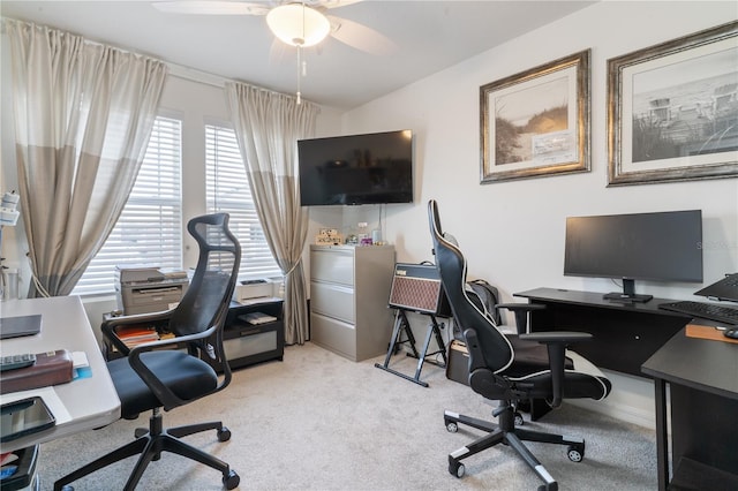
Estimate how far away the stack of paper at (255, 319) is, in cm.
326.2
